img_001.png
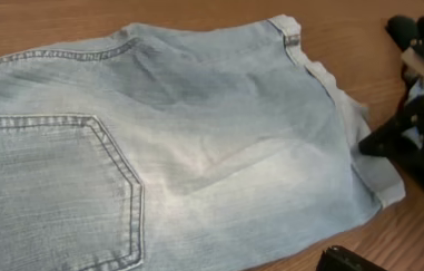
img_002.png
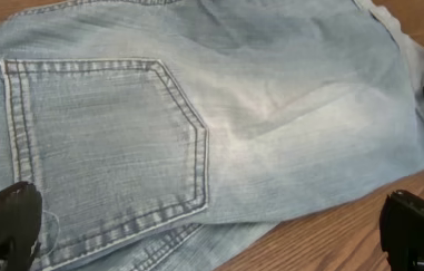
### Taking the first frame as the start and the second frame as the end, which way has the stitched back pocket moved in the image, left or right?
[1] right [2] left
1

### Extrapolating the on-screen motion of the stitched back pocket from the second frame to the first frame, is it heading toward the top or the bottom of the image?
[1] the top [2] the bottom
2

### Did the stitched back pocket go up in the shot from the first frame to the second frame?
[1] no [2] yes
2

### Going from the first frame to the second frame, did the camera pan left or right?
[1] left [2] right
1

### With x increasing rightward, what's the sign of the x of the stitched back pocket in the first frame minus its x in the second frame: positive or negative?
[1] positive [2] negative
2

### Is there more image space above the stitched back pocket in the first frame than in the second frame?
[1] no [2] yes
2

